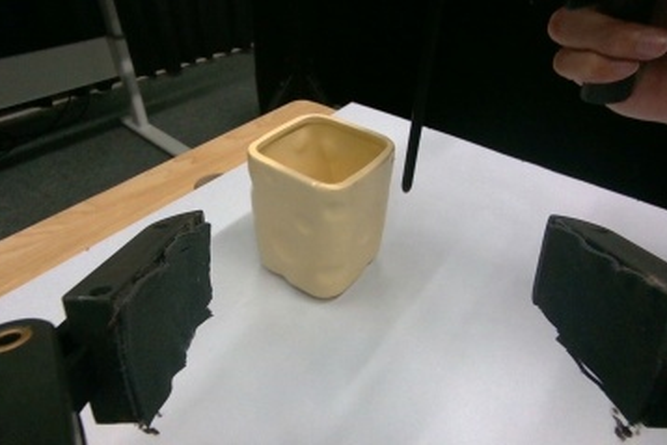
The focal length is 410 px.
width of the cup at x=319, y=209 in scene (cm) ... 9.6
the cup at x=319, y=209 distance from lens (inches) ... 10.0
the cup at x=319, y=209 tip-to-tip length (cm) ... 13.6
